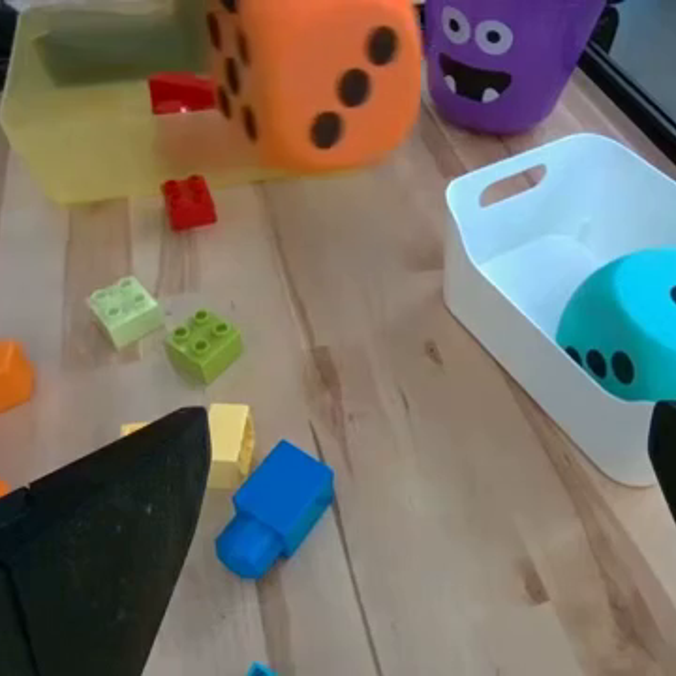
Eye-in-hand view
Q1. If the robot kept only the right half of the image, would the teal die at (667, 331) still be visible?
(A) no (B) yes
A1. (B) yes

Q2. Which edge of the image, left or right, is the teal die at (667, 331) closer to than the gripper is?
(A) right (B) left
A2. (A) right

